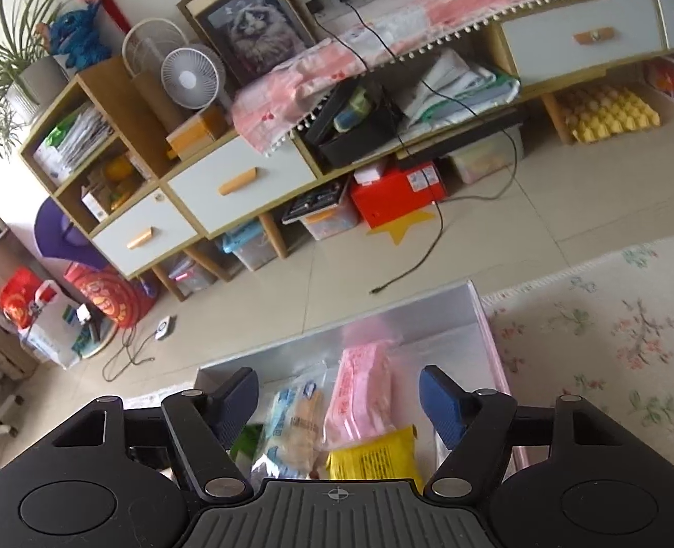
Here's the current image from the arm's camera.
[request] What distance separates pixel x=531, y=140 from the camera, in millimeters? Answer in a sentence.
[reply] The z-distance from the camera to pixel x=531, y=140 is 917 millimeters.
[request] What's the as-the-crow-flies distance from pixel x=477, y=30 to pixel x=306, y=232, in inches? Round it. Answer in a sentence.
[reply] The real-world distance between pixel x=477, y=30 and pixel x=306, y=232 is approximately 29 inches.
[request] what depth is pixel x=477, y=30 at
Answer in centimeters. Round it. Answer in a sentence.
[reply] Pixel x=477, y=30 sits 76 centimeters from the camera.
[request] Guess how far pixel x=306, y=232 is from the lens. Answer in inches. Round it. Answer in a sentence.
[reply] From where the picture was taken, pixel x=306, y=232 is about 45 inches away.
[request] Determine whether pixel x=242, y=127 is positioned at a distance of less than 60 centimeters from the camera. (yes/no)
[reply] no
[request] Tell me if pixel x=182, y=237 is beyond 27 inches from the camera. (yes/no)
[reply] yes
